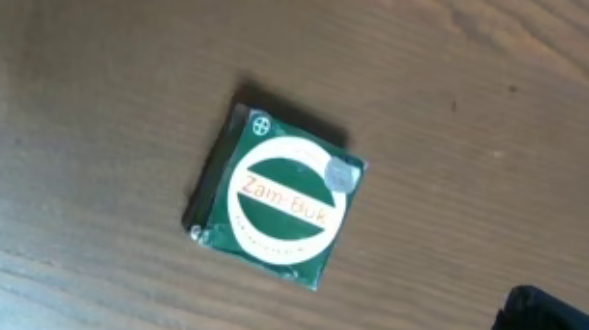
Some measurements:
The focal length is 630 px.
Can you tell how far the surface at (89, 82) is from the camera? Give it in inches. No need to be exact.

10 in.

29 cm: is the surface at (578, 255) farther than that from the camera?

Yes.

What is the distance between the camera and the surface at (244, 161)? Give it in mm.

266 mm.

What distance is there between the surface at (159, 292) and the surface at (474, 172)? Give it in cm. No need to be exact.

18 cm.

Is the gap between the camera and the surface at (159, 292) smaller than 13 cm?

No.

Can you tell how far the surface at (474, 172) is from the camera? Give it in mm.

351 mm.

